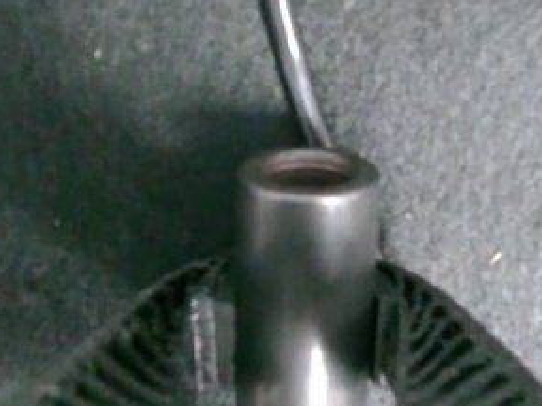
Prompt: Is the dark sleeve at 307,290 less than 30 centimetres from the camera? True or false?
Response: True.

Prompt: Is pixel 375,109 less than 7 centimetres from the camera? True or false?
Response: False.

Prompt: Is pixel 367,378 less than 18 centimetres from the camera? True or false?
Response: True.

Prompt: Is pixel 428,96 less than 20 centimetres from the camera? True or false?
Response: True.

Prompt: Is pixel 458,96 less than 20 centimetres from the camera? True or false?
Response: True.

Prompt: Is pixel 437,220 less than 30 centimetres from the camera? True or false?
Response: True.

